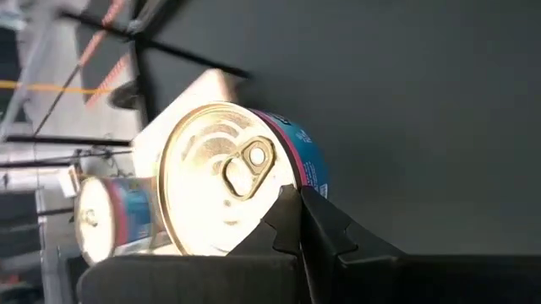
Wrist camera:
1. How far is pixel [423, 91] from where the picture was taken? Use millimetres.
about 204 millimetres
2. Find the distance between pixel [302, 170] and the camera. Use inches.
about 4.5 inches
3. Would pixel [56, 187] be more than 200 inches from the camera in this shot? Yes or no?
no
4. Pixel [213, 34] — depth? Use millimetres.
about 349 millimetres
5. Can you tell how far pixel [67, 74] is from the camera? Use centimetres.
about 308.2 centimetres
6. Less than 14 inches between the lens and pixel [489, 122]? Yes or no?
yes
